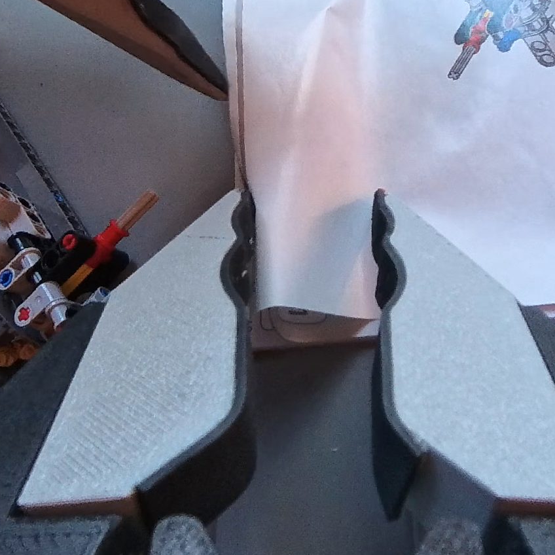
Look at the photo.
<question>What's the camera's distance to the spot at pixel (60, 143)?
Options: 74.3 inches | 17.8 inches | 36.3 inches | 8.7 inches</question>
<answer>8.7 inches</answer>
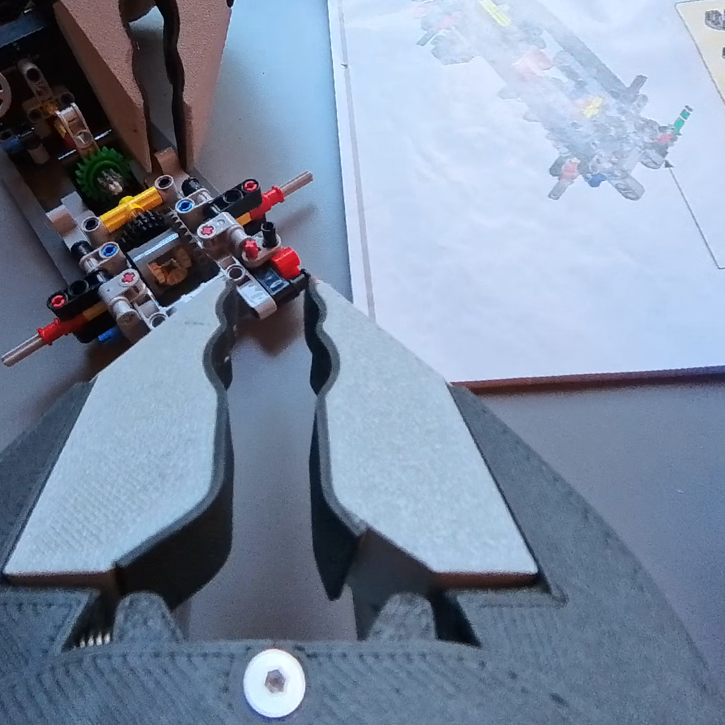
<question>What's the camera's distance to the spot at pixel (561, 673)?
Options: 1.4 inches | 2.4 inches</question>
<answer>2.4 inches</answer>
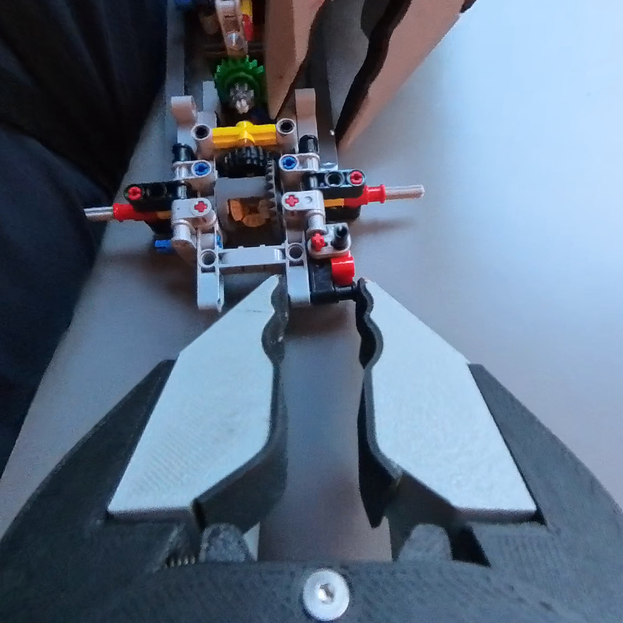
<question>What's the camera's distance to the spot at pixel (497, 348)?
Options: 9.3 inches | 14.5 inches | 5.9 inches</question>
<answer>5.9 inches</answer>
